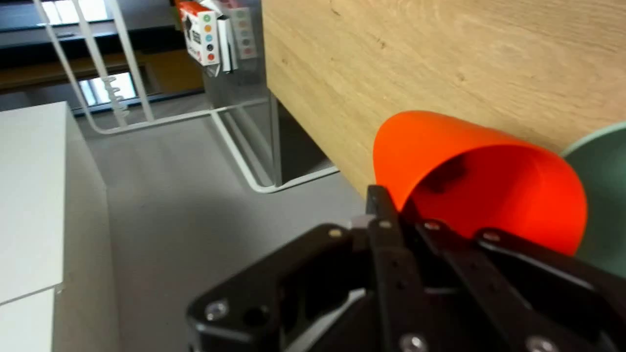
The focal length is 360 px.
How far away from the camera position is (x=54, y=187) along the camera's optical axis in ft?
2.670

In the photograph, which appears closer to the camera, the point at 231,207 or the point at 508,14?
the point at 508,14

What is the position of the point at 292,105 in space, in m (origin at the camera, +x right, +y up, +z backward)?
(-0.049, 0.150, -0.750)

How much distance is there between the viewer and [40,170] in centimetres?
86.4

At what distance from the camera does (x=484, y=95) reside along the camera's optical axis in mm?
325

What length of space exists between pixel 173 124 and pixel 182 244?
32.32 inches

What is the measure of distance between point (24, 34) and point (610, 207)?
265.6 centimetres

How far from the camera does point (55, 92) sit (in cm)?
204.8

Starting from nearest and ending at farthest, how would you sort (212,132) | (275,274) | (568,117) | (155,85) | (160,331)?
(275,274), (568,117), (160,331), (212,132), (155,85)

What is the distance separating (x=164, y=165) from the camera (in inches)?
58.43

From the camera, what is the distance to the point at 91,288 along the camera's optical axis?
30.90 inches

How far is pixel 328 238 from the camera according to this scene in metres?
0.116

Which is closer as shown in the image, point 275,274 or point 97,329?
point 275,274

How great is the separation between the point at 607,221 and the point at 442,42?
8.13 inches

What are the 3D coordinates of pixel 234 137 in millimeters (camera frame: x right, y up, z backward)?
(-336, 166, -1498)

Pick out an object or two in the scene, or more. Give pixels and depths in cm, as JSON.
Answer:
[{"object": "cup", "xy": [494, 190], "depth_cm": 19.9}]

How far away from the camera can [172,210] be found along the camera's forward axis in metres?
1.268

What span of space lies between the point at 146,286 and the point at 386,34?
3.130 feet
